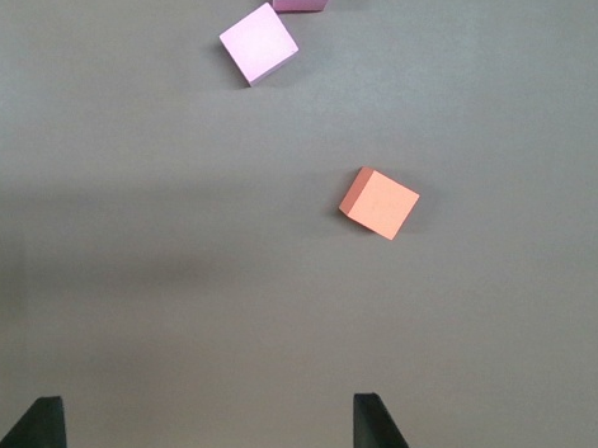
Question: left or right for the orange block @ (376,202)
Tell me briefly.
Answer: right

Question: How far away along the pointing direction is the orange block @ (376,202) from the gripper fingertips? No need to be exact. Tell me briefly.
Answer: The orange block @ (376,202): 0.38 m.

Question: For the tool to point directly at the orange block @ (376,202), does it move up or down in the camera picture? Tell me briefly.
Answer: It's up.

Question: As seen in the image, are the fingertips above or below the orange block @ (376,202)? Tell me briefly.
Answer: The fingertips appear below the orange block @ (376,202) in the image.

